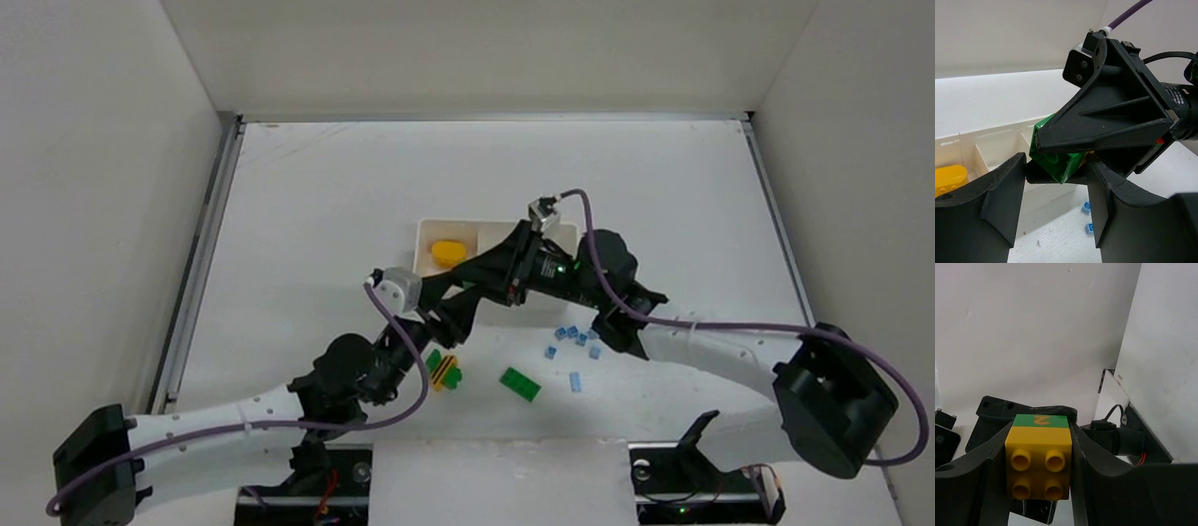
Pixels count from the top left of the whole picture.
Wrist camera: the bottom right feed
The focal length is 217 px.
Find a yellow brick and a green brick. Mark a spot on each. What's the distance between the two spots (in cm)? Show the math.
Yellow brick: at (1038, 458), depth ≈ 9.9 cm
Green brick: at (1039, 421), depth ≈ 12.4 cm
Offset across the image ≈ 1.4 cm
Depth offset = 12.4 − 9.9 = 2.5 cm
Straight-line distance = √(offset across the image² + depth offset²) = √(1.4² + 2.5²) = 2.9 cm
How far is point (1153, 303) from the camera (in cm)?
45.9
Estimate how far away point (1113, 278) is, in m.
0.59
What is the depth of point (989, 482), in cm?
7.6
